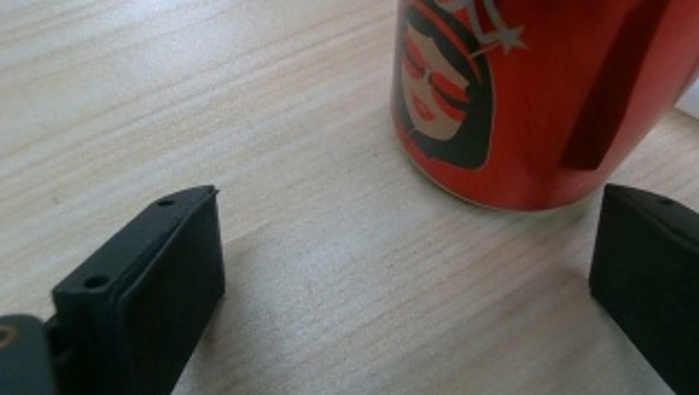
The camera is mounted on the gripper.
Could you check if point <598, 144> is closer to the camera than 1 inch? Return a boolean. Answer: False
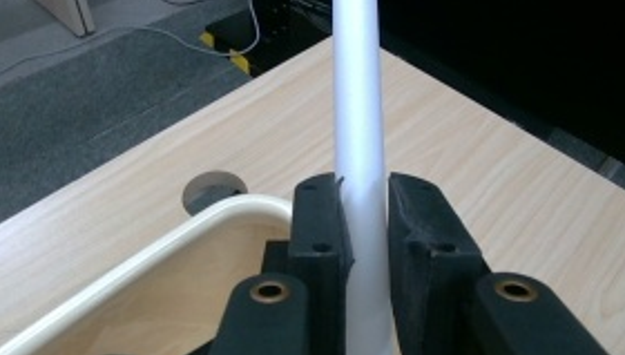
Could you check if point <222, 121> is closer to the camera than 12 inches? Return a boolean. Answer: False
